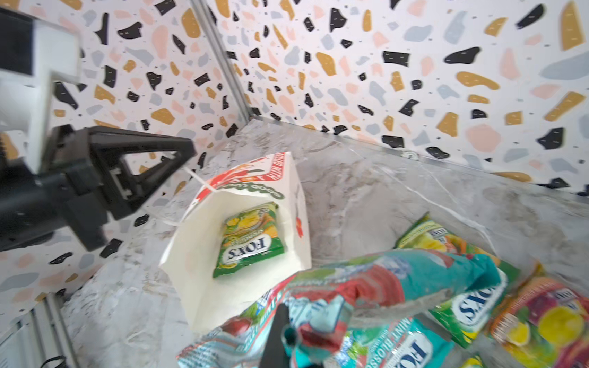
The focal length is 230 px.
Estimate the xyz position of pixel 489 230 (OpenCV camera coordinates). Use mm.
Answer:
(335, 74, 406)

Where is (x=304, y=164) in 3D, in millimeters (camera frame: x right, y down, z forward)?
(27, -48, 622)

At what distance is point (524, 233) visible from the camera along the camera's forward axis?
1.279 feet

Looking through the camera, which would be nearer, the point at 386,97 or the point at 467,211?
the point at 467,211

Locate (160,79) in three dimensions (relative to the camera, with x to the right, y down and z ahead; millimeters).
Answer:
(-369, -270, 631)

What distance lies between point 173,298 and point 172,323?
0.047 m

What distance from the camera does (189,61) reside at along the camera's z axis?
2.206 feet

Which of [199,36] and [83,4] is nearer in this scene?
[83,4]

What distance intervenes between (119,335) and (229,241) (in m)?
0.276

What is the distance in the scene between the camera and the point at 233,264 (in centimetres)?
42.5

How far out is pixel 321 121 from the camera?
0.692 meters

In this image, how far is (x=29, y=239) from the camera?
0.165 metres

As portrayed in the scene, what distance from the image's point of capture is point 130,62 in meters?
0.568

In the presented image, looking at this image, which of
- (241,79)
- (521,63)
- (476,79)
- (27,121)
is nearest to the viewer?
(27,121)

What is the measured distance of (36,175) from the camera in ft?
0.463

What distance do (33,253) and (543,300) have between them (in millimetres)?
950

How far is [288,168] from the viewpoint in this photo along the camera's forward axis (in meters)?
0.381

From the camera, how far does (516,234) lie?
39.2 cm

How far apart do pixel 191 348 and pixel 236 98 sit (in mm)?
814

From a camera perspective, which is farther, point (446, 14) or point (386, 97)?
point (386, 97)

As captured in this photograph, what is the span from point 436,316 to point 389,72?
1.369 feet

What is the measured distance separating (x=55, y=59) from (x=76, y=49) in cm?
1.3

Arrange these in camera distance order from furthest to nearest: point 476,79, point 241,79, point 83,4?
point 241,79, point 83,4, point 476,79
